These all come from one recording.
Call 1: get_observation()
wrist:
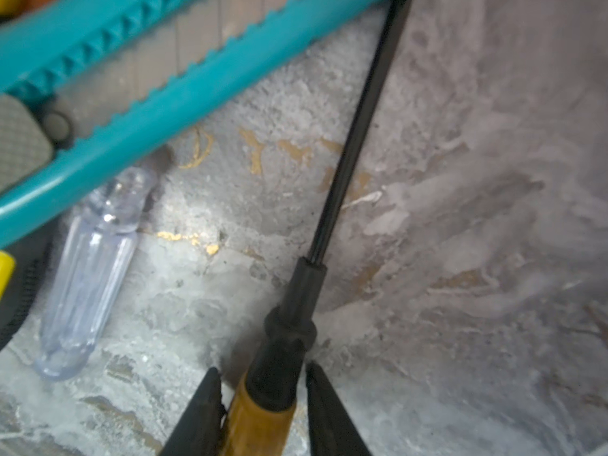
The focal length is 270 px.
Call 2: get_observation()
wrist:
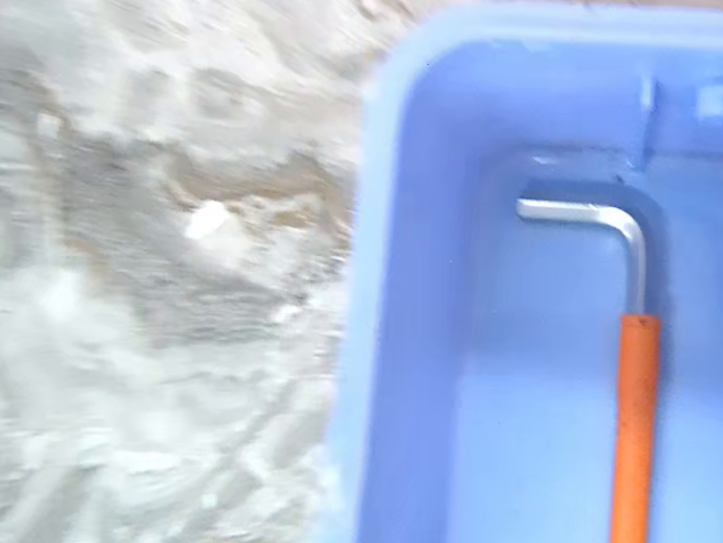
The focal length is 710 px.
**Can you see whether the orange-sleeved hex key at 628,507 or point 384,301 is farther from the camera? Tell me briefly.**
Looks like the orange-sleeved hex key at 628,507.

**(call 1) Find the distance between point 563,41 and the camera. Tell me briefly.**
Its depth is about 0.071 meters.

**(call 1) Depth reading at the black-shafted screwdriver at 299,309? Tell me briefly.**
I'd estimate 0.083 meters.

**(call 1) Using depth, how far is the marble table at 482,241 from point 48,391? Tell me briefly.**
Estimated: 0.168 meters.

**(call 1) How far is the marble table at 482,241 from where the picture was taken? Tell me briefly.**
It's about 0.085 meters away.

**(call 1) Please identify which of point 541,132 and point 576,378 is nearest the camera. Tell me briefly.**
The closer one is point 541,132.

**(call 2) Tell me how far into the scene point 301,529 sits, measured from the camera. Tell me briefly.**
The camera is 0.220 meters from point 301,529.

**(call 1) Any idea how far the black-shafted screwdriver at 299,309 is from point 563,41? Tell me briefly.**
It comes to 0.088 meters.

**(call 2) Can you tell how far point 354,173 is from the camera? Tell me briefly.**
Point 354,173 sits about 0.226 meters away.

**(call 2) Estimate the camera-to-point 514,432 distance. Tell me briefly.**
Looks like 0.196 meters.

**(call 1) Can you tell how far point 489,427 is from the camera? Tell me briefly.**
0.106 meters from the camera.

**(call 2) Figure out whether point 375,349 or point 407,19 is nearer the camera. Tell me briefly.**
That would be point 375,349.

